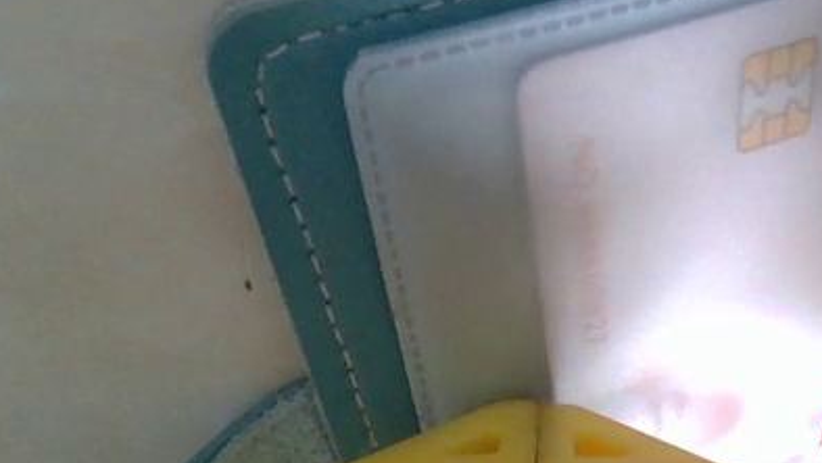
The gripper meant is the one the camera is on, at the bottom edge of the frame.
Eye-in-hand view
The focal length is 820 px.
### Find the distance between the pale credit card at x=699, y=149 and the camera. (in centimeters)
The pale credit card at x=699, y=149 sits about 8 centimeters away.

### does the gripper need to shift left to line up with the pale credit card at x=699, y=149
No.

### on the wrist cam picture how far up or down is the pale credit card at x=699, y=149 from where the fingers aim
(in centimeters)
Should be 4 centimeters up.

